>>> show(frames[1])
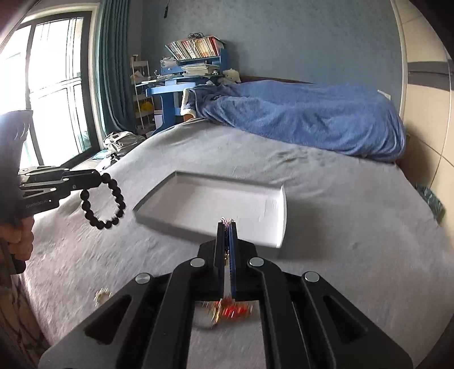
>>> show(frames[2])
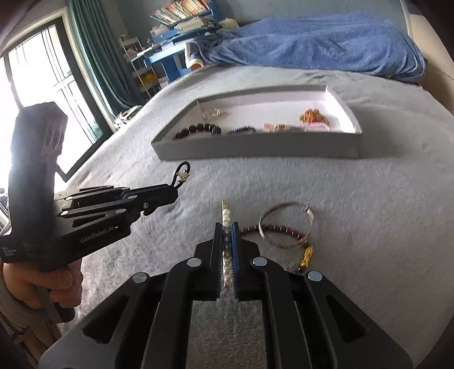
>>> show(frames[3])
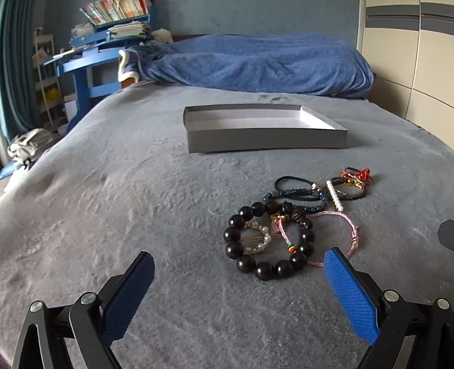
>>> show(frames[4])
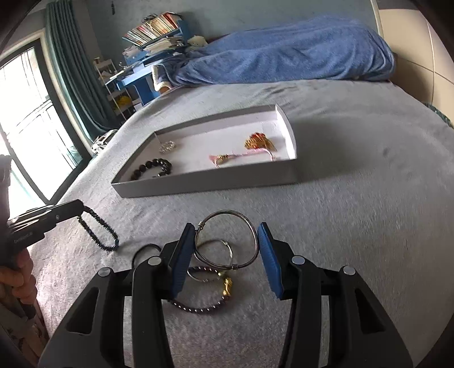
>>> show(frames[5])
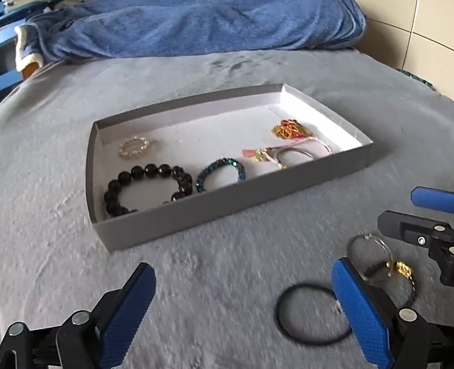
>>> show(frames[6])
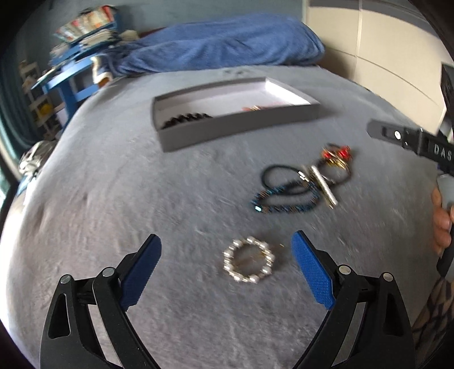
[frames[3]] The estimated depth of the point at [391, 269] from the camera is fourteen centimetres.
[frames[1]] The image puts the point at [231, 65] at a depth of one hundred forty-seven centimetres.
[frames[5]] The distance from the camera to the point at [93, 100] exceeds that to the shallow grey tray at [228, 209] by twenty-three centimetres.
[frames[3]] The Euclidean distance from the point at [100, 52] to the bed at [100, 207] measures one hundred forty-nine centimetres.
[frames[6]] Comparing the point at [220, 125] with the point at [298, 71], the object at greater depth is the point at [298, 71].
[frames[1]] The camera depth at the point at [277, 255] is twenty-six centimetres.
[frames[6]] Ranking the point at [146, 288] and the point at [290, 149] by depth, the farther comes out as the point at [290, 149].
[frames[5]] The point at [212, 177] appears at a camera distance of twenty-six centimetres.
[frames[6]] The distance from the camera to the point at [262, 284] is twelve centimetres.
